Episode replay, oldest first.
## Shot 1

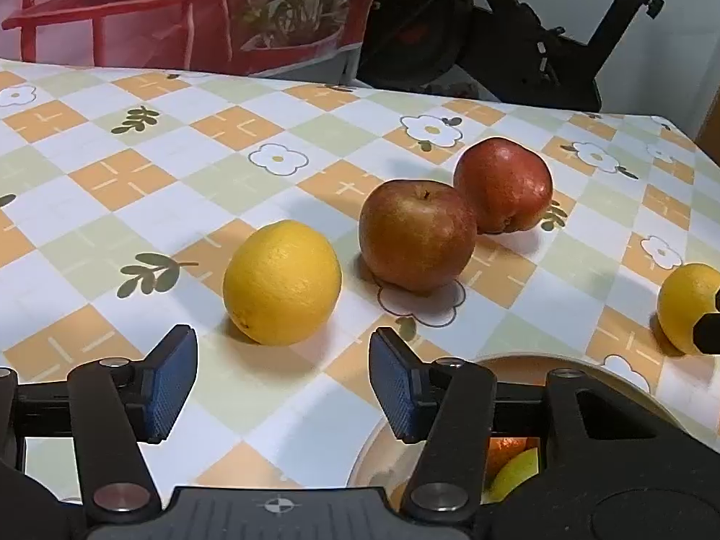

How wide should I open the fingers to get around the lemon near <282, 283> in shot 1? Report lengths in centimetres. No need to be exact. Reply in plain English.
To grasp the lemon near <282, 283> in shot 1, the gripper must open about 5 cm.
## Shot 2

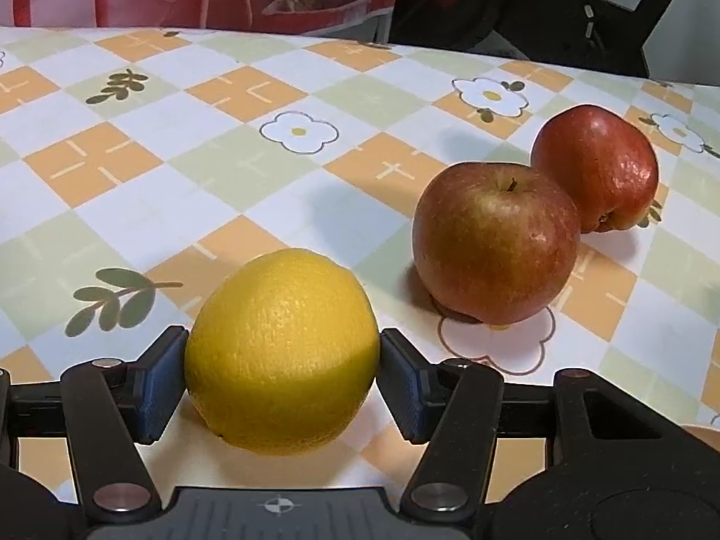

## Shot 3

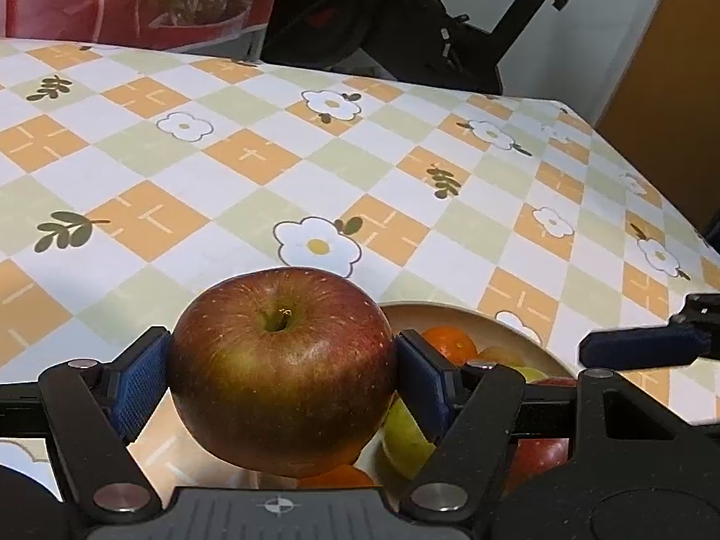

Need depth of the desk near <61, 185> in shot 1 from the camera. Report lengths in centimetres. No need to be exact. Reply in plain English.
Along the camera's viewing axis, the desk near <61, 185> in shot 1 is 35 cm out.
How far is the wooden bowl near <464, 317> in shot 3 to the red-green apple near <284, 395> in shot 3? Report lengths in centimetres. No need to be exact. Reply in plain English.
The wooden bowl near <464, 317> in shot 3 and the red-green apple near <284, 395> in shot 3 are 19 cm apart.
